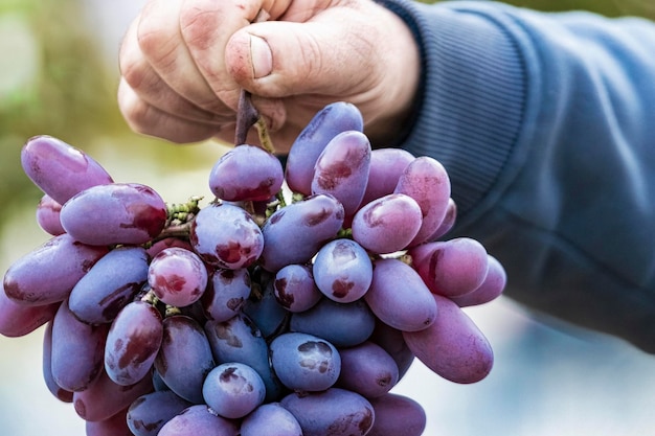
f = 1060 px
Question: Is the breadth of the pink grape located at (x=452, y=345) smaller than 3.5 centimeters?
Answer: Yes.

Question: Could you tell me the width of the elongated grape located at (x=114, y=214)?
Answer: 2.0 centimeters.

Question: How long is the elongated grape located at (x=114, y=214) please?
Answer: 3.6 centimeters.

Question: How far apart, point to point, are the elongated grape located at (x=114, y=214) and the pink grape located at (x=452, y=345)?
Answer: 12.4 centimeters.

